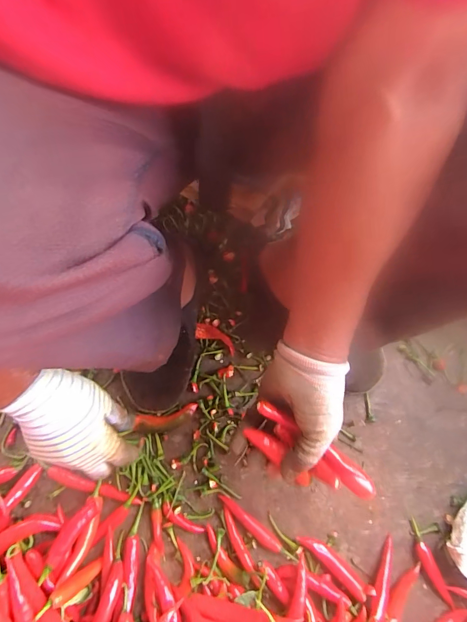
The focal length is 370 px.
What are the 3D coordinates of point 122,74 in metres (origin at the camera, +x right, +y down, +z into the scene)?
(-0.060, -0.128, 0.198)

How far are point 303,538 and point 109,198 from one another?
45.9 cm

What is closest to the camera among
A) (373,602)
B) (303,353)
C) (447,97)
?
(447,97)

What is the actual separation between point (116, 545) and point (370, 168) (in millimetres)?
500

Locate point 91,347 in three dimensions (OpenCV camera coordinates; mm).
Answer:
(-119, 30, 309)

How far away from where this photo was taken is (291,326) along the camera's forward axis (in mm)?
340

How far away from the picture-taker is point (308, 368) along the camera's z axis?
0.333 metres

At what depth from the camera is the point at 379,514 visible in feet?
1.539

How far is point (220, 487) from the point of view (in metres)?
0.487

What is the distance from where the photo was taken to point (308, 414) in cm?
33.0

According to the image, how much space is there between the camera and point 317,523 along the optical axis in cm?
47.4

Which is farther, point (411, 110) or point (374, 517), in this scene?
point (374, 517)

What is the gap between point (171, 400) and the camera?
498mm

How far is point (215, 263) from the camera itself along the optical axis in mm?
550

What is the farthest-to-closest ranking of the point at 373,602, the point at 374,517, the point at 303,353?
the point at 374,517
the point at 373,602
the point at 303,353

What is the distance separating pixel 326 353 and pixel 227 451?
25.3cm

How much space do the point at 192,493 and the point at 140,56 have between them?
475 mm

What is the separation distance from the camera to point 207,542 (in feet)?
1.533

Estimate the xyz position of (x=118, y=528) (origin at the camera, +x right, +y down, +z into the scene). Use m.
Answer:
(-0.145, 0.274, 0.469)

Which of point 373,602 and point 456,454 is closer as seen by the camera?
point 373,602

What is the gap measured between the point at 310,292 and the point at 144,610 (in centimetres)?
42.8

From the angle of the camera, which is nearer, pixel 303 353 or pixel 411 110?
pixel 411 110

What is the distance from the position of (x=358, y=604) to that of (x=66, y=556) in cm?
34.4
